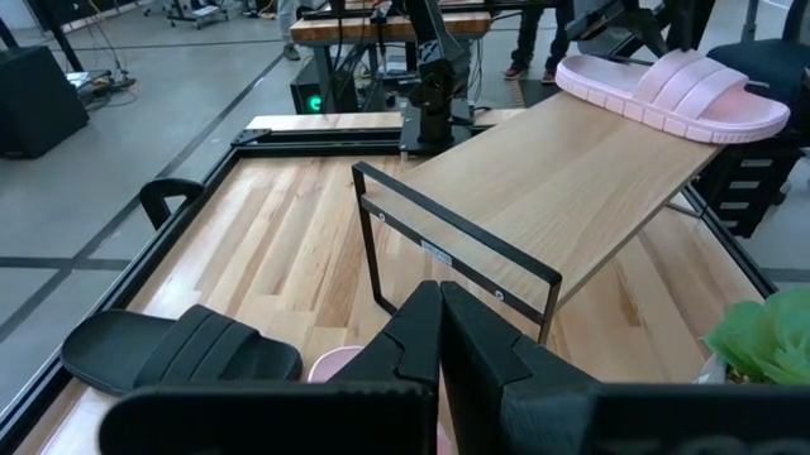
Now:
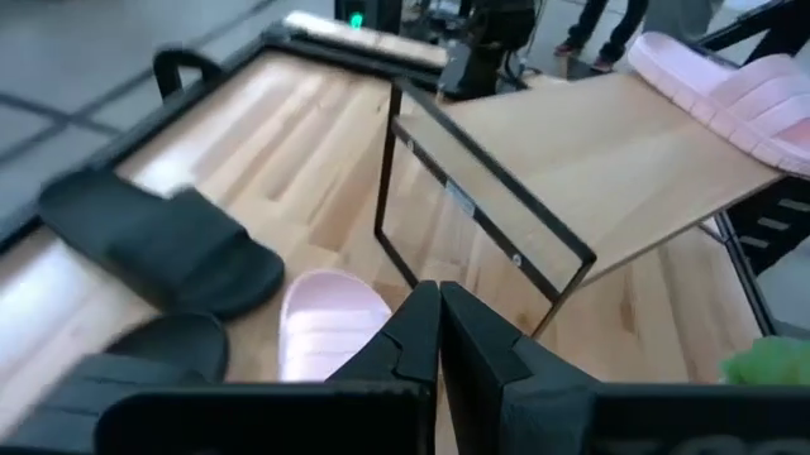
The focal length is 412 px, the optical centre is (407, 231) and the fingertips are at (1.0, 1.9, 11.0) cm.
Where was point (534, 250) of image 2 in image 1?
[512, 282]
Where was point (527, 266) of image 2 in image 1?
[509, 298]
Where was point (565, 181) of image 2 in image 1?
[525, 210]
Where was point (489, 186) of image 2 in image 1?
[457, 237]
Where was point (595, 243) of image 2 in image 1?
[564, 259]
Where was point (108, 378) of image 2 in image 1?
out of view
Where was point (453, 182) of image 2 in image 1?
[427, 241]
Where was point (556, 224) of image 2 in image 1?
[519, 256]
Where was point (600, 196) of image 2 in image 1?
[559, 215]
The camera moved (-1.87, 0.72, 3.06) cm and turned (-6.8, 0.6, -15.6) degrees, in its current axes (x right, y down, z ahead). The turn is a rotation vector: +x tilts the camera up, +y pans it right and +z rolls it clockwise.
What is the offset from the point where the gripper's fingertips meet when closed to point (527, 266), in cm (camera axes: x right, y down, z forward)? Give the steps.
Match in image 1: (509, 298)
Lens distortion: small
Corrected for the turn = (509, 298) rotated by (6.8, -0.6, 15.6) degrees = (488, 273)
Parallax in x = 488 - 527 = -39 px
Pixels from centre = 488 - 407 = 81 px
Depth = (focal length * move right - pixels from centre * move ahead) / parallax = (412 * (-1.87) - 81 * 3.06) / (-39) = (-770.44 - 247.86) / (-39) = -1018.3 / (-39) = 26.1 cm
Right of the camera = (x - centre x) * depth / focal length = (527 - 407) * 26.1 / 412 = 7.6 cm
Down from the camera = (y - centre y) * depth / focal length = (266 - 231) * 26.1 / 412 = 2.2 cm
From the fingertips = (right, down, depth) - fingertips = (7.6, 2.2, 26.1) - (1.0, 1.9, 11.0) = (6.6, 0.3, 15.1) cm
Between the fingers? no
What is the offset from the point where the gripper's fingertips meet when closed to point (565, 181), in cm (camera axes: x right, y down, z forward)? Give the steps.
Match in image 1: (525, 210)
Lens distortion: small
Corrected for the turn = (525, 210) rotated by (6.8, -0.6, 15.6) degrees = (529, 194)
Parallax in x = 529 - 565 = -36 px
Pixels from centre = 529 - 407 = 122 px
Depth = (focal length * move right - pixels from centre * move ahead) / parallax = (412 * (-1.87) - 122 * 3.06) / (-36) = (-770.44 - 373.32) / (-36) = -1143.76 / (-36) = 31.8 cm
Right of the camera = (x - centre x) * depth / focal length = (565 - 407) * 31.8 / 412 = 12.2 cm
Down from the camera = (y - centre y) * depth / focal length = (181 - 231) * 31.8 / 412 = -3.9 cm
From the fingertips = (right, down, depth) - fingertips = (12.2, -3.9, 31.8) - (1.0, 1.9, 11.0) = (11.2, -5.8, 20.8) cm
Between the fingers? no
